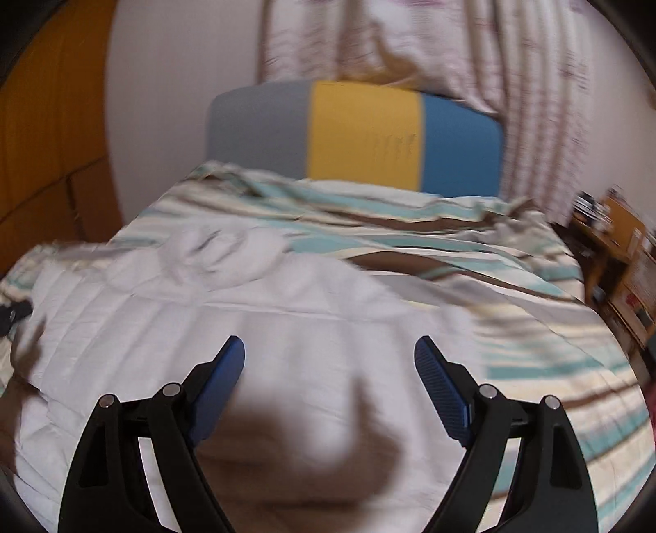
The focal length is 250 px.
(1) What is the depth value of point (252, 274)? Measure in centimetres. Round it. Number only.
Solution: 27
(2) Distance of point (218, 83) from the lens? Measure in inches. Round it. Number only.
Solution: 33
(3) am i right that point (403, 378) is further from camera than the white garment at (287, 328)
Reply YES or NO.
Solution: NO
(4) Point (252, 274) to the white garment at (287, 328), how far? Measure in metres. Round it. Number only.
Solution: 0.08
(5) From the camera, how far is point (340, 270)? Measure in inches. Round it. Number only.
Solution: 11
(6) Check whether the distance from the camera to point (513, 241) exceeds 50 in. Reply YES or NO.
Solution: NO
